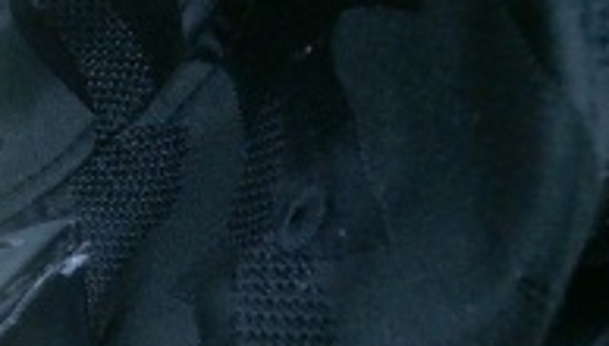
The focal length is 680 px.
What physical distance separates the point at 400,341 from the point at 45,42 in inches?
2.53

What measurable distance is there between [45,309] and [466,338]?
52 mm

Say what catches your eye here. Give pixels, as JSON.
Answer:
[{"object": "cap", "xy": [365, 121]}]

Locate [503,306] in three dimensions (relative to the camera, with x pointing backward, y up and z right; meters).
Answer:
(-0.080, -0.016, 0.024)

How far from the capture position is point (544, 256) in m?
0.079

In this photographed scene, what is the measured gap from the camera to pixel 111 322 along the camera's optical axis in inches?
3.83

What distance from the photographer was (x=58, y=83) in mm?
99

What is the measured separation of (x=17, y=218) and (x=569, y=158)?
0.260ft

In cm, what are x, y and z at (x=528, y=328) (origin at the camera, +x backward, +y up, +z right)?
(-8.0, -1.8, 2.6)

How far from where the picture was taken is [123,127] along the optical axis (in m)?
0.112

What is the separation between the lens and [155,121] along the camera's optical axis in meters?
0.112

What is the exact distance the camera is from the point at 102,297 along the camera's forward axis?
98mm

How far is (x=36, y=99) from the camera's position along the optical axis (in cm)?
10.0

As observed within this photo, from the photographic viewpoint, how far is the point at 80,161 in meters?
0.099
